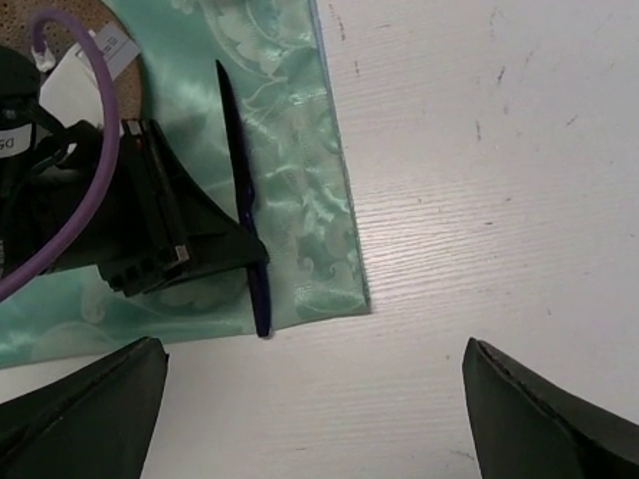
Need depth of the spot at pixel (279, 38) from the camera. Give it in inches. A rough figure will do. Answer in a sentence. The spot at pixel (279, 38) has a depth from the camera of 18 inches.
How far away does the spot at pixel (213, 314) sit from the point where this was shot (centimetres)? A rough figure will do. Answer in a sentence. The distance from the camera to the spot at pixel (213, 314) is 42 centimetres.
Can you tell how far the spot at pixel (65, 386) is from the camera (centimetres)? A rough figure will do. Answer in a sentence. The estimated depth of the spot at pixel (65, 386) from the camera is 11 centimetres.
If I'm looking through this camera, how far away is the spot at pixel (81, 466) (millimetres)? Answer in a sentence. Along the camera's viewing axis, the spot at pixel (81, 466) is 100 millimetres out.
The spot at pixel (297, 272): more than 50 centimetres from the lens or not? no
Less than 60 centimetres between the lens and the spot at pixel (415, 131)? yes
